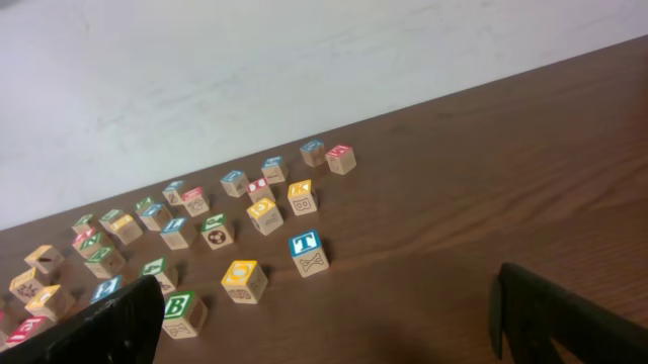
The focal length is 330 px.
> If the camera pans steadily, which direction, right or left, makes the pale block at pixel (x=185, y=308) drop out of view soonest?
[A] left
[B] right
B
> If someone blew on the pale block at pixel (x=185, y=308) from the side facing away from the middle of the photo, which way would it drift in the image, left or right?
[A] right
[B] left
A
